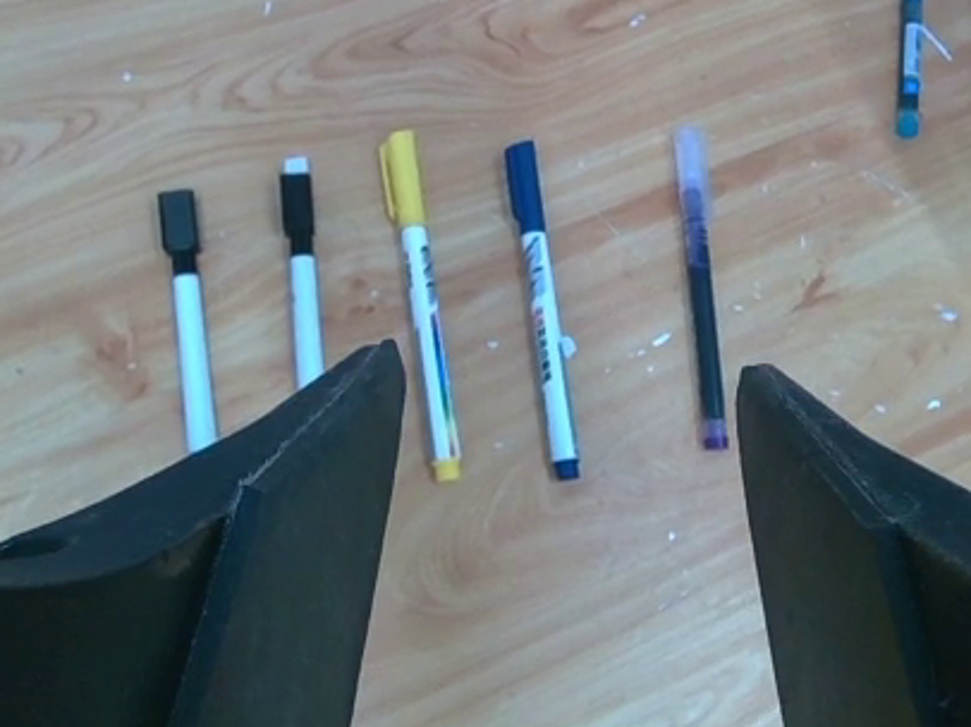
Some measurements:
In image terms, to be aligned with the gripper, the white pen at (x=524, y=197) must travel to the right.
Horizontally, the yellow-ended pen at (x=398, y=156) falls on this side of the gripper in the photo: left
